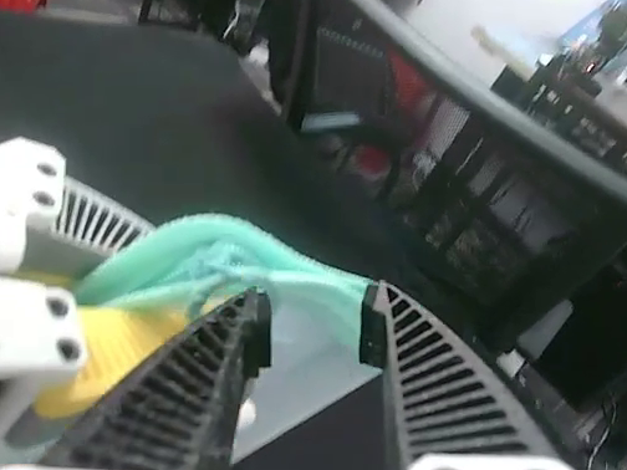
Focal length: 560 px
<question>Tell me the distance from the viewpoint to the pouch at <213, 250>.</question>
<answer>16 centimeters</answer>
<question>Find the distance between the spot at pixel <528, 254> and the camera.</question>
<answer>67 centimeters</answer>
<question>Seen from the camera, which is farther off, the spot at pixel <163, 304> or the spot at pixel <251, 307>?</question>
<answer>The spot at pixel <163, 304></answer>
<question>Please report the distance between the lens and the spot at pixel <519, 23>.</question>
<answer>203 centimeters</answer>
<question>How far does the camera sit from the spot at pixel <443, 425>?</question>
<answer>9 centimeters</answer>
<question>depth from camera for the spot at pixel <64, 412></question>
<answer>12 centimeters</answer>
